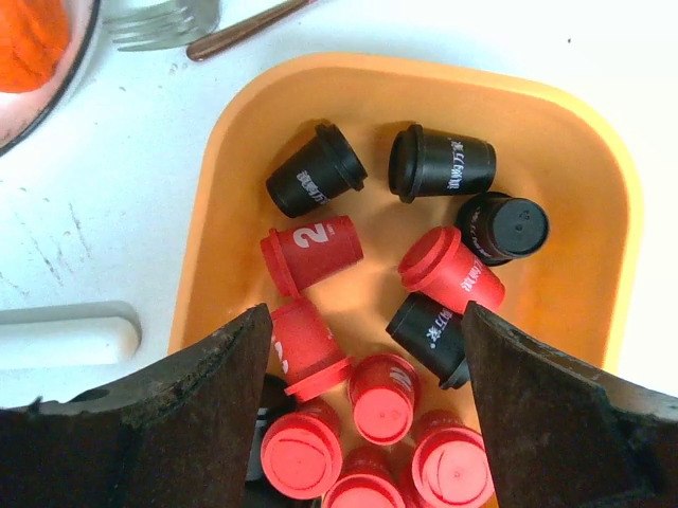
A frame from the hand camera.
The estimated width of the red coffee capsule seen at x=302, y=256 is 2.6 cm.
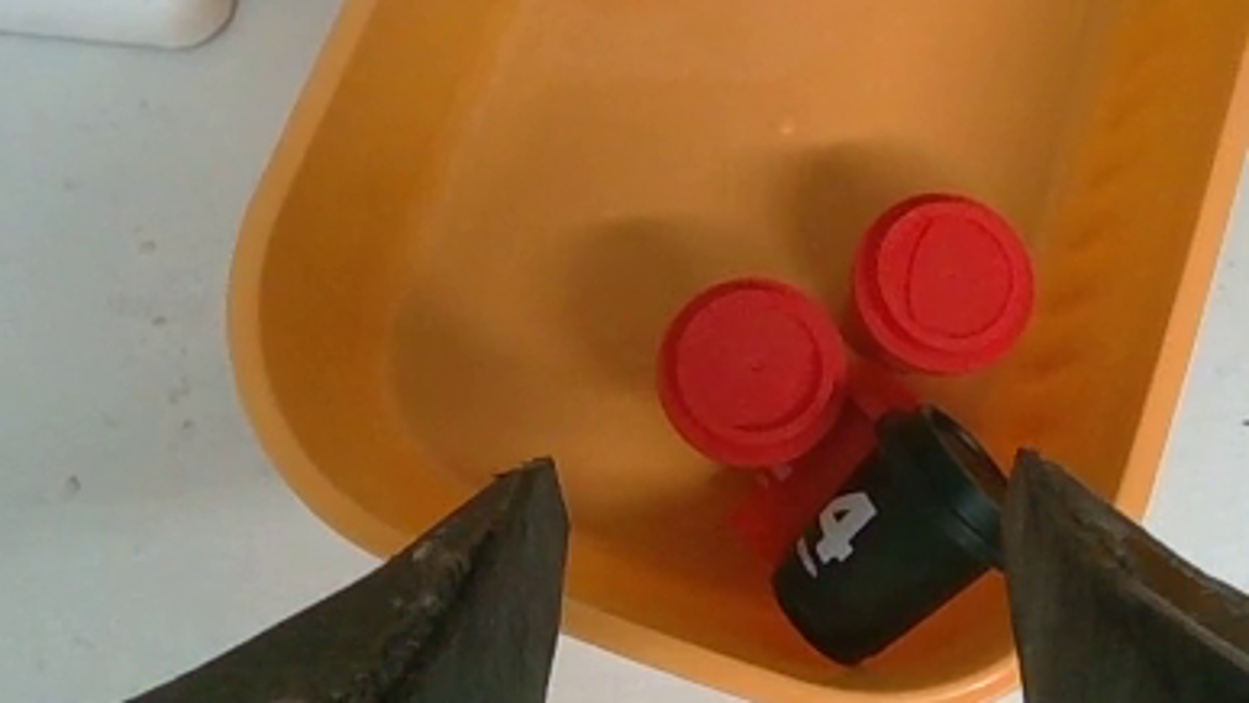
The estimated width of the black pod seen at x=911, y=527 is 2.7 cm.
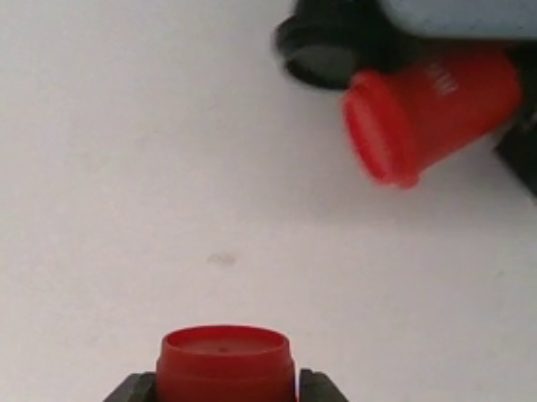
The estimated width of the small red cylinder seen at x=423, y=111 is 2.7 cm.
